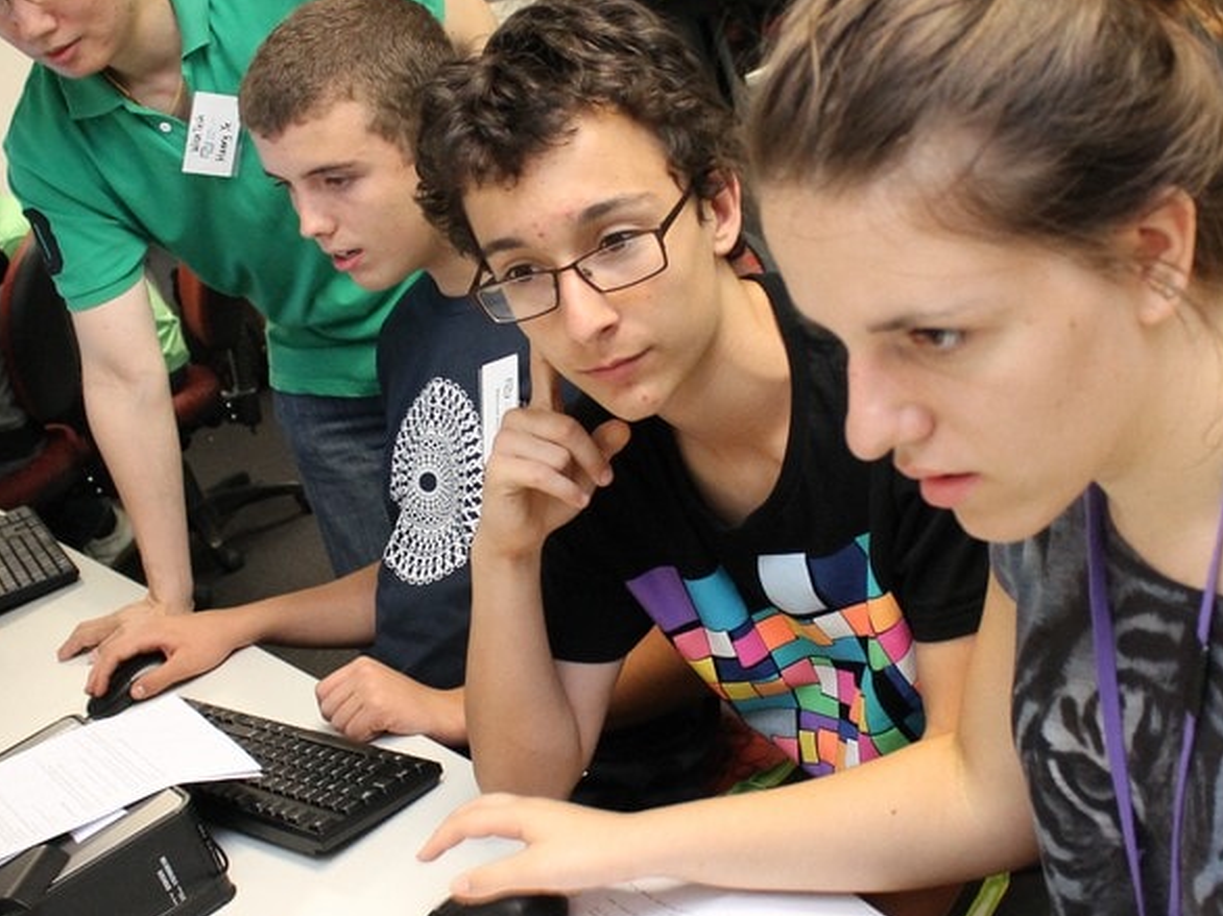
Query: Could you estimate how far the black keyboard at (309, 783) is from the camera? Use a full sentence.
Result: The black keyboard at (309, 783) appears at a camera distance of 59 inches.
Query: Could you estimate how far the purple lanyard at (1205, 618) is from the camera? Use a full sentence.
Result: The purple lanyard at (1205, 618) appears at a camera distance of 40 inches.
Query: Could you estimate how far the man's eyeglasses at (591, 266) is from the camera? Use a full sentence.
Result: The man's eyeglasses at (591, 266) appears at a camera distance of 54 inches.
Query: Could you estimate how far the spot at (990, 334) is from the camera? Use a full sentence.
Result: The spot at (990, 334) appears at a camera distance of 38 inches.
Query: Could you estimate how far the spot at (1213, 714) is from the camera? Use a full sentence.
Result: The spot at (1213, 714) appears at a camera distance of 41 inches.
